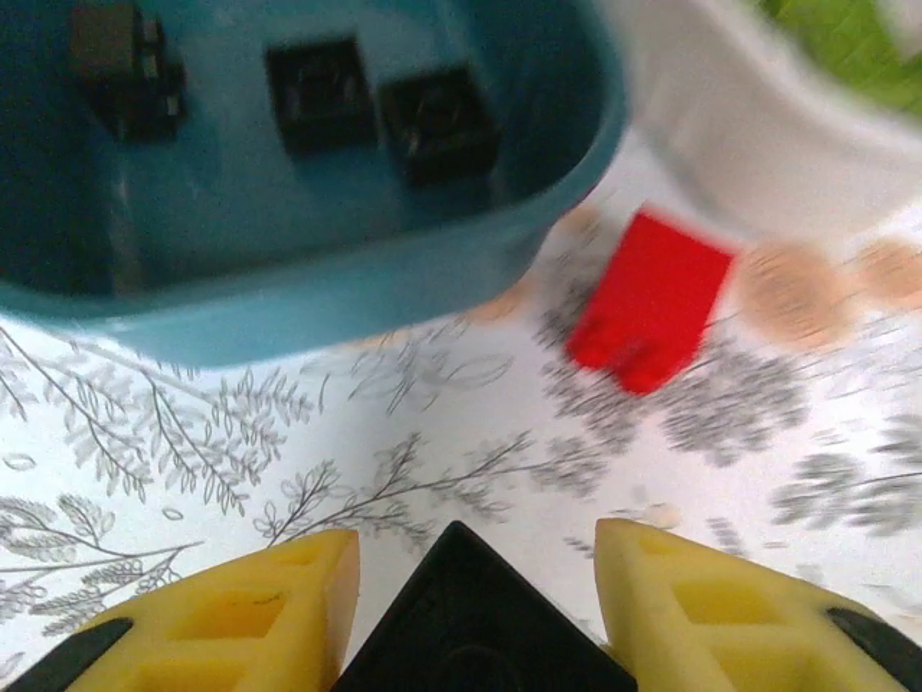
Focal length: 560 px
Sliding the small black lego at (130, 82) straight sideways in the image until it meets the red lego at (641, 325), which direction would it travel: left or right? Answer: Right
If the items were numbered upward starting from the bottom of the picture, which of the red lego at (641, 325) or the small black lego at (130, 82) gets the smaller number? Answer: The red lego
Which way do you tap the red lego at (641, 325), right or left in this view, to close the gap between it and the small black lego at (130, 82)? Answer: Left
